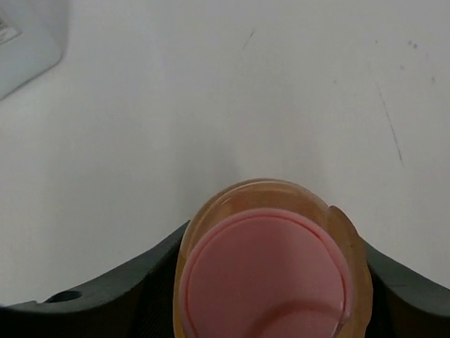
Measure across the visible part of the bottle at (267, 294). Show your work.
Real span ≈ 4.9 cm
Edge pixels: (174, 294), (372, 294)
Apparent span = 372 - 174 = 198 px
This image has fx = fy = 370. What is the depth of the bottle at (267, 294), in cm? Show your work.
Distance from the camera = focal length × real span / apparent span = 370 × 4.9 / 198 = 9.2 cm
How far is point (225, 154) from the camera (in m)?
0.283
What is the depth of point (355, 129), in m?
0.300
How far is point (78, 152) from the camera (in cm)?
27.2
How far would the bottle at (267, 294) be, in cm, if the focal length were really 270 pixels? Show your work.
Distance from the camera = focal length × real span / apparent span = 270 × 4.9 / 198 = 6.7 cm
